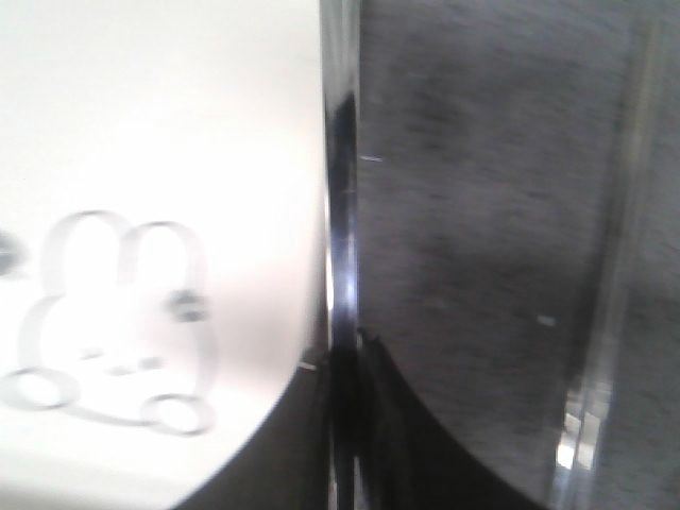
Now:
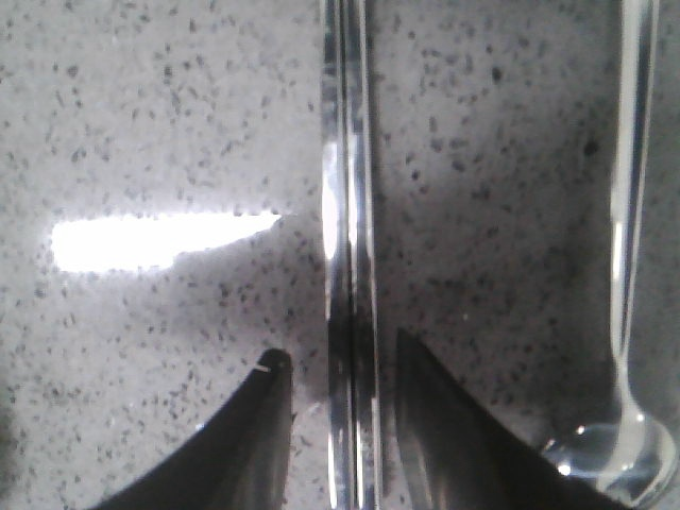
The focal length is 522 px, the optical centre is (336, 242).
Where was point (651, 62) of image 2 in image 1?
out of view
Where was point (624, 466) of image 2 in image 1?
out of view
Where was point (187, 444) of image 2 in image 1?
on the gripper
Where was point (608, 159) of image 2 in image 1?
out of view
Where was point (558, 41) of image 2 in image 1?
out of view
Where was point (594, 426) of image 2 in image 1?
out of view
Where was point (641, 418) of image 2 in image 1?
out of view
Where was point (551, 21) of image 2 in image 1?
out of view
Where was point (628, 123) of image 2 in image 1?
out of view
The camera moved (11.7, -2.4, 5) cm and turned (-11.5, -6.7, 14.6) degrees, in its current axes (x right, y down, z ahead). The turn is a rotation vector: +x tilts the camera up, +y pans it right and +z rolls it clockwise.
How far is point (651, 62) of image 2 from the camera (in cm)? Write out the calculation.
Same point in image 1: out of view, so can't triangulate
Depth: about 11.5 cm
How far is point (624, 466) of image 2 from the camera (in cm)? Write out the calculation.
Same point in image 1: out of view, so can't triangulate
Depth: about 13.9 cm
